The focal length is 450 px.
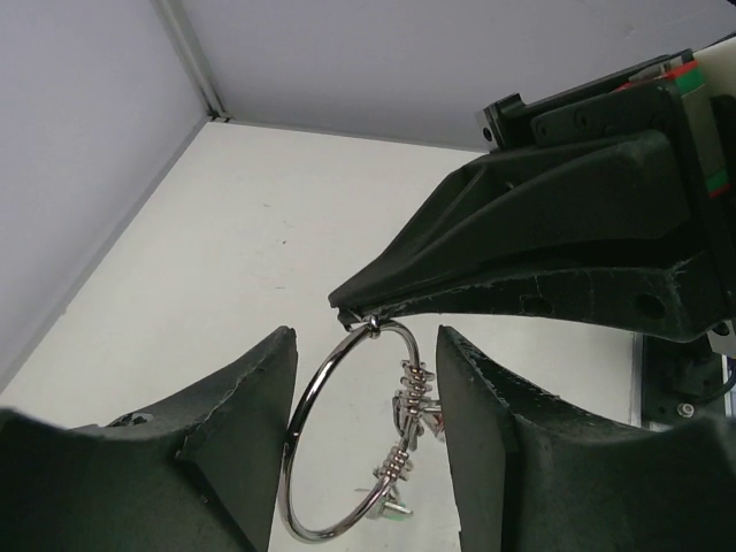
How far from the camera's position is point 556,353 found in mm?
486

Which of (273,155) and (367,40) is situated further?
(273,155)

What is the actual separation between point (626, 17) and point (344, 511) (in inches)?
24.70

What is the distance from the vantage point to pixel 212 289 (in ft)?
1.958

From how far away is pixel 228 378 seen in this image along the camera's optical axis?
0.317ft

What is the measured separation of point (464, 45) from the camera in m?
0.610

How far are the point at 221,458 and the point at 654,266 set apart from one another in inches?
4.15

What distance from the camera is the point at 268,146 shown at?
742 millimetres

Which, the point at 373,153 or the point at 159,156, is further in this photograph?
the point at 159,156

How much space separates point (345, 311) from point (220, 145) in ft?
2.220

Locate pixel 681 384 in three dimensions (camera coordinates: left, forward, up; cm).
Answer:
(-31.0, 44.1, -10.3)

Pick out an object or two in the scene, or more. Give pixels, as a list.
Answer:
- keyring (301, 429)

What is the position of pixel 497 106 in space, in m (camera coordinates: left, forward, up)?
(-0.049, 0.172, 0.067)

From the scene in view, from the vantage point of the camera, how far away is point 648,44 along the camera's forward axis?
538 millimetres

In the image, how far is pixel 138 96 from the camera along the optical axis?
2.286ft

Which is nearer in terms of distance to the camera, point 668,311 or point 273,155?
point 668,311

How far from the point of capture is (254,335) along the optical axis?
0.549 meters

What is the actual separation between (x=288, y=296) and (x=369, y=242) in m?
0.129
